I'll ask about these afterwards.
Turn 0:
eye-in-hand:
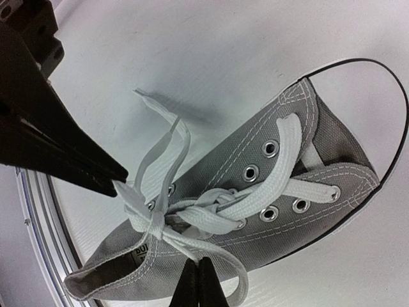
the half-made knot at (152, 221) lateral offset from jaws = Left by 0.023 meters.
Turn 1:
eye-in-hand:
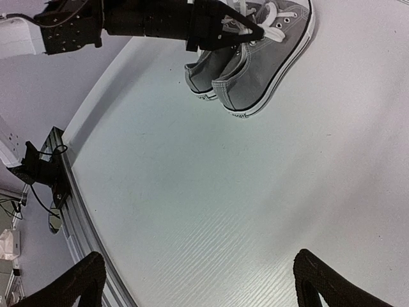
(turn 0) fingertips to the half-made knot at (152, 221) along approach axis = 0.008 meters.
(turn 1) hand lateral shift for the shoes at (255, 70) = Right by 0.071 meters.
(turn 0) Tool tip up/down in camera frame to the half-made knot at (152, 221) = Up.
